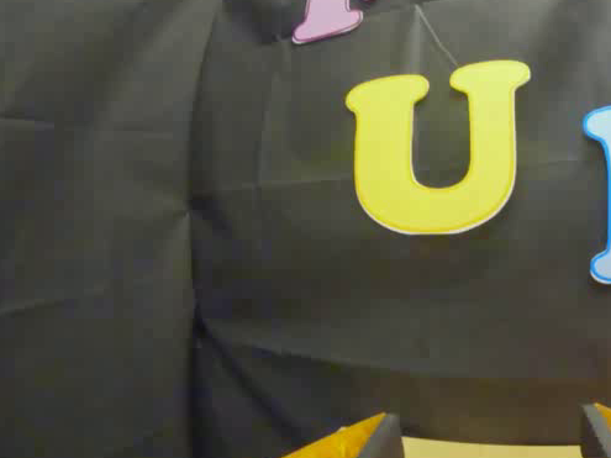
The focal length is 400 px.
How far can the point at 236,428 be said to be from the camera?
3.398 feet

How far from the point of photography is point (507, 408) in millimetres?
579

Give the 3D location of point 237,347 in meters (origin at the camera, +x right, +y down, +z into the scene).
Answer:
(-0.203, 0.338, 1.005)

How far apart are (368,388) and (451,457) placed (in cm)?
23.3

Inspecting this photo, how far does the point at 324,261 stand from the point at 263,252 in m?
0.185

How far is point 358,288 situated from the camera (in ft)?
2.558

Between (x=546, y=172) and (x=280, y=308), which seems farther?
(x=280, y=308)

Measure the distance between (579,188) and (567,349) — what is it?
0.316 metres

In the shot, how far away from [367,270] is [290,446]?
60.5cm

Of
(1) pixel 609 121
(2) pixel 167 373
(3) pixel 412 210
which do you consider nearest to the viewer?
(1) pixel 609 121

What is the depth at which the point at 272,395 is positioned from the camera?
0.940m

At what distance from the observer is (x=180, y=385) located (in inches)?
40.43

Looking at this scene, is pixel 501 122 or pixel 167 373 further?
pixel 167 373

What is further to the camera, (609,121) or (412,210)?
(412,210)

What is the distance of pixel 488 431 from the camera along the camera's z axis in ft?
1.981

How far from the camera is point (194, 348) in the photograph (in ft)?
3.611

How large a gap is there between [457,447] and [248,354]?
56.3 centimetres

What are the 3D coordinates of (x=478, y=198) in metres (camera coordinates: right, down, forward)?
(0.295, -0.062, 0.630)

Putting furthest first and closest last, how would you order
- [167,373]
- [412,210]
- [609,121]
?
[167,373], [412,210], [609,121]

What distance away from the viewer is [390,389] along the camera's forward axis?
2.387 feet

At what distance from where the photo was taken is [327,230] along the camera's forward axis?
835 mm

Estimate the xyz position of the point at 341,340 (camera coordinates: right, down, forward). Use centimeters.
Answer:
(6.3, 26.0, 80.2)
